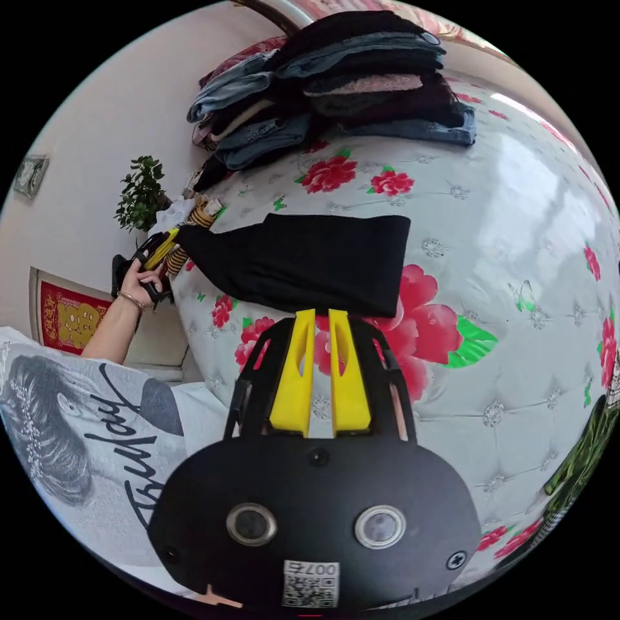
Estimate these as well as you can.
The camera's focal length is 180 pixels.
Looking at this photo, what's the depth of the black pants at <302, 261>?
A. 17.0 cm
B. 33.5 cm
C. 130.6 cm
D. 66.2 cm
B.
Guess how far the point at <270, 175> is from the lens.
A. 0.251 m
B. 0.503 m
B.
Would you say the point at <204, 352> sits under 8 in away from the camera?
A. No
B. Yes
A.
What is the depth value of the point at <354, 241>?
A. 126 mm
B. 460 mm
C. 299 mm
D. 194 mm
C.
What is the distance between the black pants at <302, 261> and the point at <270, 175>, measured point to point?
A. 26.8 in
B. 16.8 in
B.
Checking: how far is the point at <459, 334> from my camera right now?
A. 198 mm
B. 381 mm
A.
